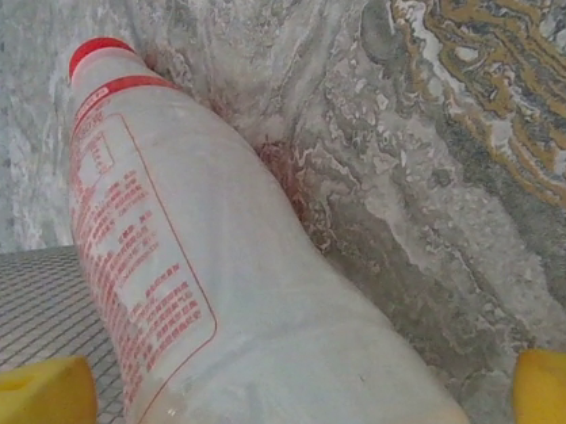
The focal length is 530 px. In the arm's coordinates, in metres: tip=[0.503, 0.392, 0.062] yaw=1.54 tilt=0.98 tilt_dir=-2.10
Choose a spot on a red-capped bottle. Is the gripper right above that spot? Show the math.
Red-capped bottle: pixel (229, 314)
Going straight down, the gripper lands at: (304, 379)
Error right in the image ≈ -0.001 m
Error up in the image ≈ 0.014 m
Image right, in the arm's axes = (cos(yaw), sin(yaw)) = (cos(1.54), sin(1.54)) = (0.031, 1.000)
Image up, in the arm's axes = (-sin(yaw), cos(yaw)) = (-1.000, 0.031)
Move = error right * image right + error up * image up = -0.001 * (0.031, 1.000) + 0.014 * (-1.000, 0.031) = (-0.014, -0.001) m
Goal = tip + move = (0.503, 0.392) + (-0.014, -0.001) = (0.489, 0.391) m
Length of the move = sqrt((-0.014)^2 + (-0.001)^2) = 0.014 m
Lined up (within 0.02 m)? 0.014 < 0.02, so yes
